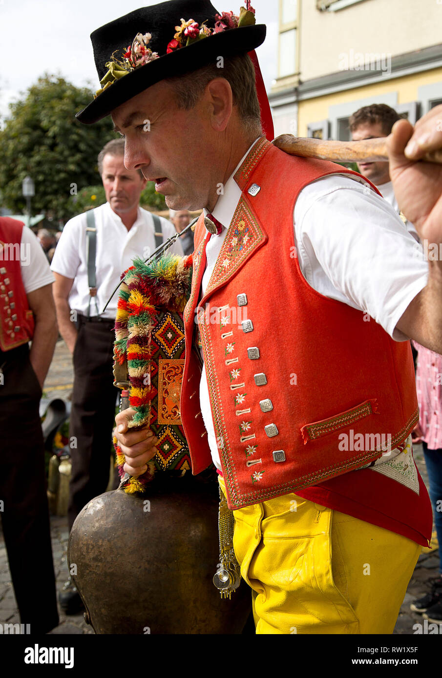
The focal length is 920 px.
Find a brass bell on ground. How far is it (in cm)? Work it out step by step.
Location: (155, 561)
Edge pixels: (88, 504), (240, 632)
Size in the image = √((240 - 88)² + (632 - 504)²) = 199 px
Actual size ≈ 39.8 cm
Distance = focal length × actual size / size in the image = 920 × 39.8 / 199 = 184.0 cm
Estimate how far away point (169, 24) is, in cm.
169.6
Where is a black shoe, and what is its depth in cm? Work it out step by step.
Location: (71, 599)
Edge pixels: (68, 579), (73, 613)
Size in the image = √((73 - 68)² + (613 - 579)²) = 34 px
Actual size ≈ 10.8 cm
Distance = focal length × actual size / size in the image = 920 × 10.8 / 34 = 292.2 cm
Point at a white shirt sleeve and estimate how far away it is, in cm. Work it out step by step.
Location: (358, 249)
Edge pixels: (307, 186), (407, 337)
Size in the image = √((407 - 307)² + (337 - 186)²) = 181 px
Actual size ≈ 29.2 cm
Distance = focal length × actual size / size in the image = 920 × 29.2 / 181 = 148.4 cm
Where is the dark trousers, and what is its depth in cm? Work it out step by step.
Location: (92, 413)
Edge pixels: (70, 528), (96, 322)
Size in the image = √((96 - 70)² + (528 - 322)²) = 208 px
Actual size ≈ 70.4 cm
Distance = focal length × actual size / size in the image = 920 × 70.4 / 208 = 311.4 cm
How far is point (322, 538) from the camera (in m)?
1.635
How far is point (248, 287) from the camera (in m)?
1.621
